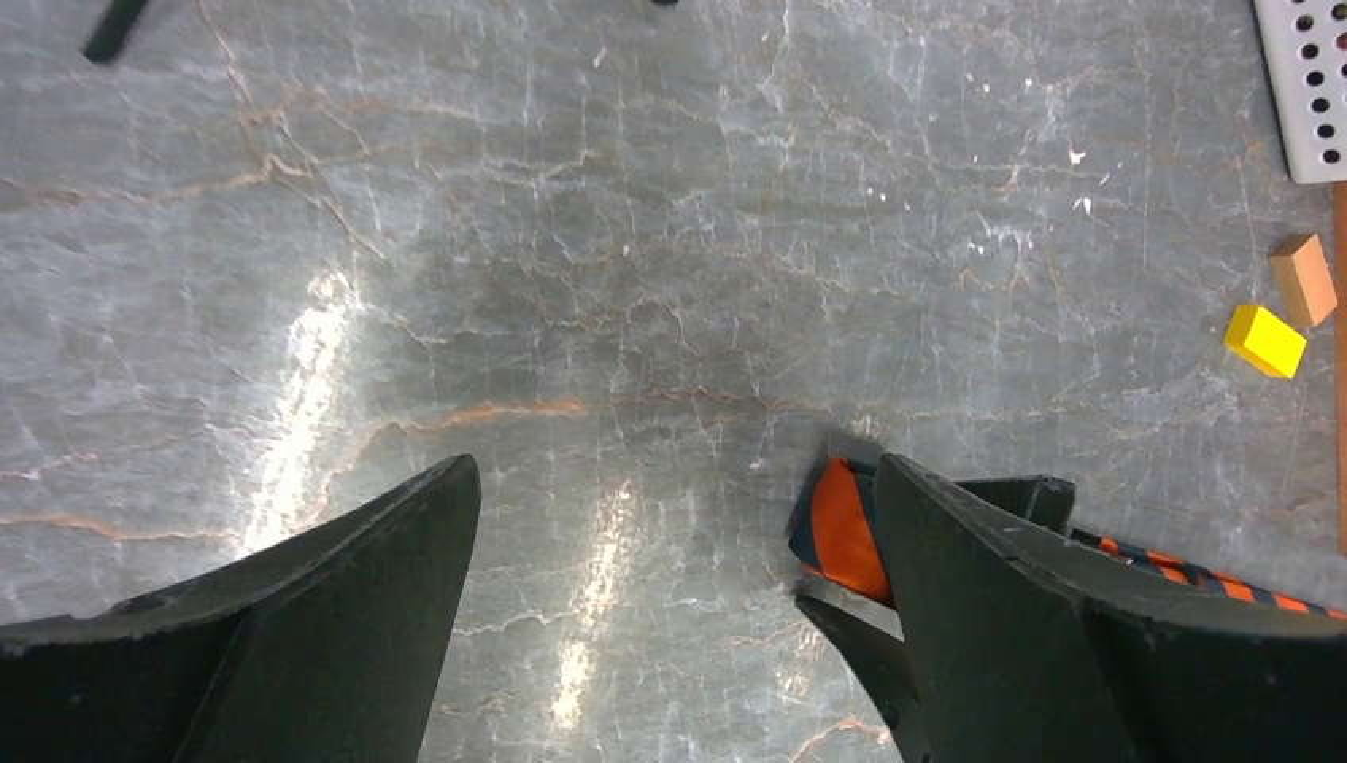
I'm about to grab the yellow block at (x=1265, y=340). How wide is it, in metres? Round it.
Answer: 0.03
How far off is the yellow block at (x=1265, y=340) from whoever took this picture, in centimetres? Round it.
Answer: 39
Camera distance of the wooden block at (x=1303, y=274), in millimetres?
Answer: 392
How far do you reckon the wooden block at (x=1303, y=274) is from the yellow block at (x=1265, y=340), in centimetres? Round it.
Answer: 5
